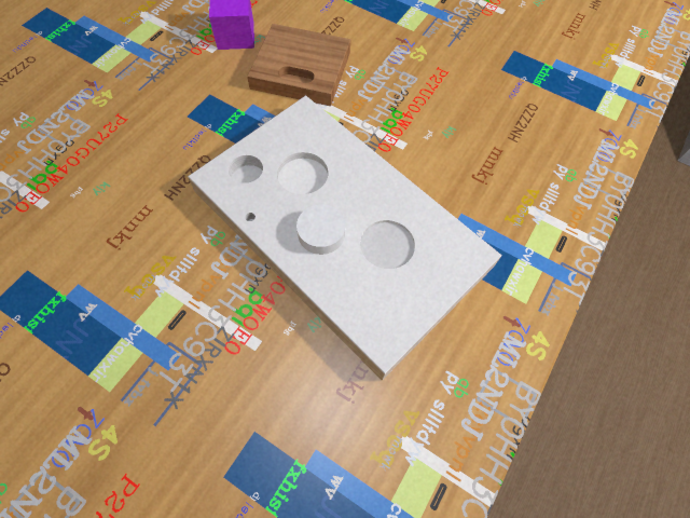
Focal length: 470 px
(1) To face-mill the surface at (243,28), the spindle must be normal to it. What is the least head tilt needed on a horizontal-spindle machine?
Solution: Approximately 0 degrees
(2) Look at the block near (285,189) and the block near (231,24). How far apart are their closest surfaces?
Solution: Approximately 0.093 m
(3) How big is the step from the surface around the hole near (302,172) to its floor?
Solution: Approximately 0.007 m
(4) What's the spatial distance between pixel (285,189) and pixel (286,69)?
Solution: Approximately 0.132 m
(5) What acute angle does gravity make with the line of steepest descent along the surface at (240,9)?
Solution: Approximately 90 degrees
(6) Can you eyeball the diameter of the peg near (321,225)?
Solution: Approximately 0.033 m
